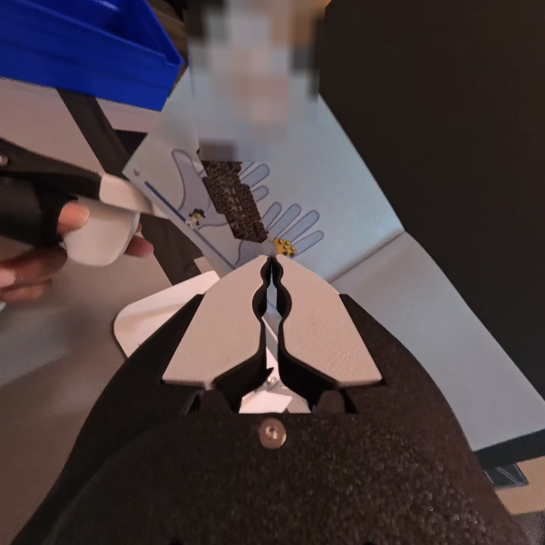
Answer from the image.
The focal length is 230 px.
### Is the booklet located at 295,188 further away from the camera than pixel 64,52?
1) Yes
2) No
2

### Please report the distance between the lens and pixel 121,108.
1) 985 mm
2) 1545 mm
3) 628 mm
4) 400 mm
4

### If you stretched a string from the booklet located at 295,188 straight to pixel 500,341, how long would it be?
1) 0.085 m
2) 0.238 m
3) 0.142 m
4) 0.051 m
3

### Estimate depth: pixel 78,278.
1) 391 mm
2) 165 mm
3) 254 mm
3

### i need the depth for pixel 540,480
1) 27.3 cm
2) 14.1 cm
2

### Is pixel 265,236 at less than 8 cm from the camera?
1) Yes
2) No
2

